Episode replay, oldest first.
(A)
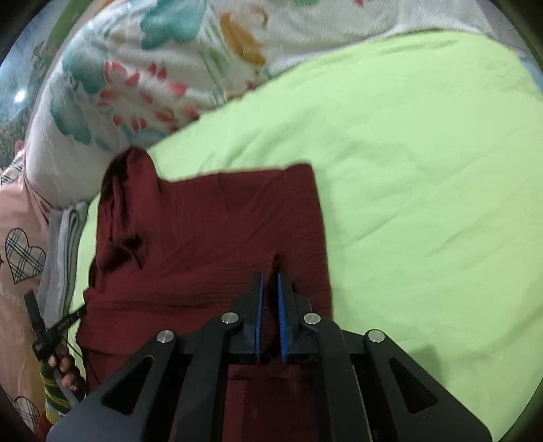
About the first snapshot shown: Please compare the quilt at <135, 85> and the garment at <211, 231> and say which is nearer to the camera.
the garment
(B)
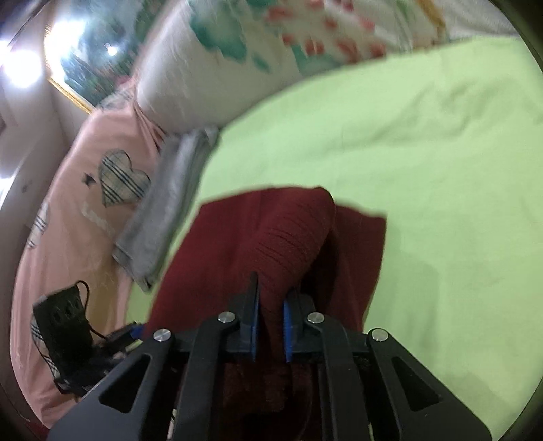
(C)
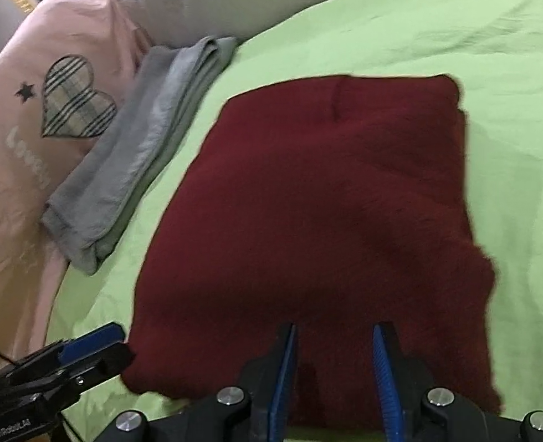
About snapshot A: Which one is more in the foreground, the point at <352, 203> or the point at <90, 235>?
The closer one is the point at <352, 203>.
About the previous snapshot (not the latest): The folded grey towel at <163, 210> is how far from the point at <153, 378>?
Approximately 21.6 in.
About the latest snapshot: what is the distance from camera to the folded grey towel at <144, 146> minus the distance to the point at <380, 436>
The folded grey towel at <144, 146> is farther by 16.5 in.
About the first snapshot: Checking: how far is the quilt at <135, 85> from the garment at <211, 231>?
~12.8 in
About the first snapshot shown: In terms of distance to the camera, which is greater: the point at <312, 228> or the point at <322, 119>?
The point at <322, 119> is deeper.
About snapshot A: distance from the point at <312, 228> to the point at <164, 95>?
~13.9 in
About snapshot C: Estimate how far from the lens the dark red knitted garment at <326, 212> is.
It's about 6.3 in away.
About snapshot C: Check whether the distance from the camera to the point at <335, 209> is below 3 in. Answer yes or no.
No
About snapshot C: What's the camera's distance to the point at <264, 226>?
Roughly 6.9 in from the viewpoint.
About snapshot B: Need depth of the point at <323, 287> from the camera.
The point at <323, 287> sits about 5.1 in away.
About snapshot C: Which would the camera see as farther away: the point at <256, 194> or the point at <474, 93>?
The point at <474, 93> is further.
